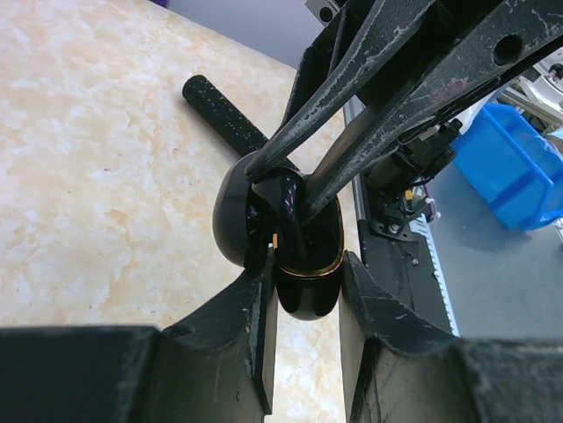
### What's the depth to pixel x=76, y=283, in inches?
Somewhere near 12.4 inches.

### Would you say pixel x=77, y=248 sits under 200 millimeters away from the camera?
no

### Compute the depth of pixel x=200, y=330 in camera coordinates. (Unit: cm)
About 7.3 centimeters.

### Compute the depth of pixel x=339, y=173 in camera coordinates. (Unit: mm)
111 millimeters from the camera.

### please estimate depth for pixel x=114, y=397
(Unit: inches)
Roughly 1.3 inches.

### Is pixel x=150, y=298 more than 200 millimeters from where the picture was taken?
yes

